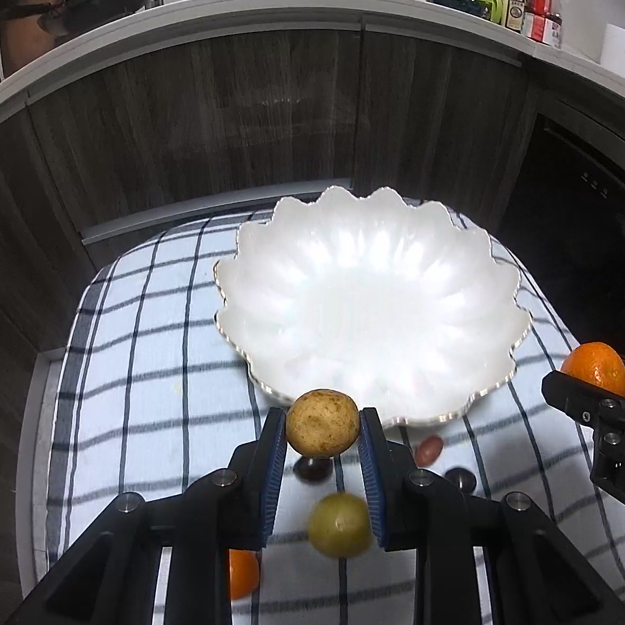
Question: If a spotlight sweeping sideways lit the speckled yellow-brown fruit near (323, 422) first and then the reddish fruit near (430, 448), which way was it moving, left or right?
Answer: right

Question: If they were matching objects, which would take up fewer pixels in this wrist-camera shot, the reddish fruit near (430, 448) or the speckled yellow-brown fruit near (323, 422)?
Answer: the reddish fruit

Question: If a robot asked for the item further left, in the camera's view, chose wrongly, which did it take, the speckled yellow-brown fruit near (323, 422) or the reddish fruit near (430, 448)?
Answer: the reddish fruit

